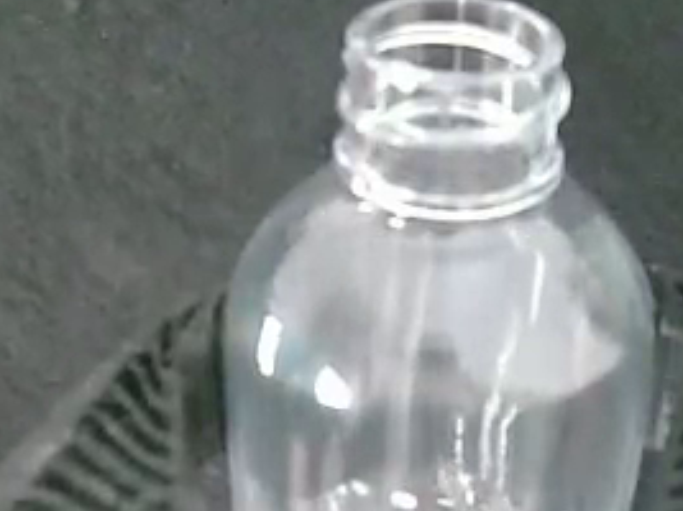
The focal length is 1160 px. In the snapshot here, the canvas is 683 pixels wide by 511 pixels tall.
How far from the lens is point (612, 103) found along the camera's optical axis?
0.252 metres

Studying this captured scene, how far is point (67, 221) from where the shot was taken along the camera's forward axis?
0.301 m

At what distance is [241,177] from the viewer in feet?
0.931

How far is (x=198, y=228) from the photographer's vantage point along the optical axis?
0.950 feet

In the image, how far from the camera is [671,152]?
0.250 meters

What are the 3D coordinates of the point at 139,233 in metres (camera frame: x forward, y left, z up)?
(0.295, 0.050, 0.006)

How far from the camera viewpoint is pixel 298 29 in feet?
0.896

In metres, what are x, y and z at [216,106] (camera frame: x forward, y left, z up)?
(0.283, 0.030, 0.036)

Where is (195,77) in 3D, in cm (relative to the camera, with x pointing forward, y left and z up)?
(28.3, 3.5, 4.3)

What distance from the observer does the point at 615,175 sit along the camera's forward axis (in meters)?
0.255

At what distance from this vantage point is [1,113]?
0.302 metres

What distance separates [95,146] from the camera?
295mm
